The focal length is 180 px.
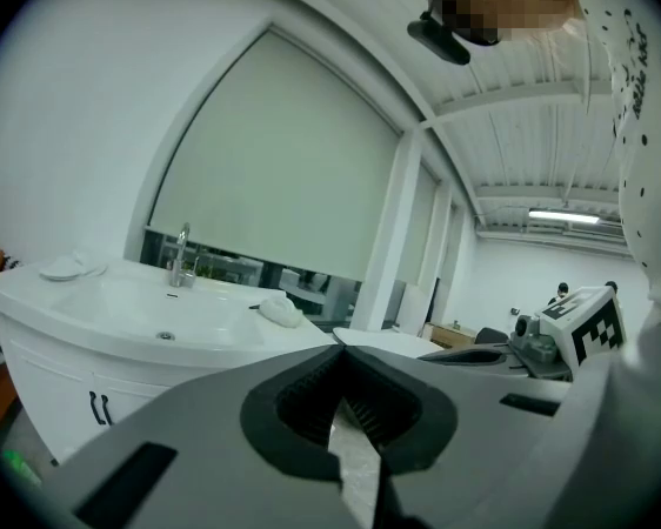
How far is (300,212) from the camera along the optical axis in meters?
1.115

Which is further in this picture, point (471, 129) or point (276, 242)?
point (471, 129)

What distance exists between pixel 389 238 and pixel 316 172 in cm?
81.9

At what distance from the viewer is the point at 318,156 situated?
1.108m

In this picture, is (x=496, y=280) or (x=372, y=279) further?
(x=496, y=280)

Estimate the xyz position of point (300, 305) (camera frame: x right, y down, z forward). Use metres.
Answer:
(-0.318, 0.430, 1.843)

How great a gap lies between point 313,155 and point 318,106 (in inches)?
16.08

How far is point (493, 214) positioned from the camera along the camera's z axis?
2.845 m

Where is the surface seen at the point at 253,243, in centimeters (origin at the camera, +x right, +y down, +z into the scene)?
(-44.7, -11.8, 98.2)

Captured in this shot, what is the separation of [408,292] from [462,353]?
235.3 cm

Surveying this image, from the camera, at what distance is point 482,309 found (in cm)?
312.4

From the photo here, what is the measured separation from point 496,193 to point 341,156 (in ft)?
9.215

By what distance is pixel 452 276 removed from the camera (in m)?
2.638

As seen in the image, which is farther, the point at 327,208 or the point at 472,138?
the point at 472,138

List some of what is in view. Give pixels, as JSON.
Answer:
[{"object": "white oval sink", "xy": [161, 312]}]

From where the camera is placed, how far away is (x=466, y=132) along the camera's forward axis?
4.752 ft

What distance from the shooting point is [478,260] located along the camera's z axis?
11.122 feet

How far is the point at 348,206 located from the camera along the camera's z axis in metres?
1.332
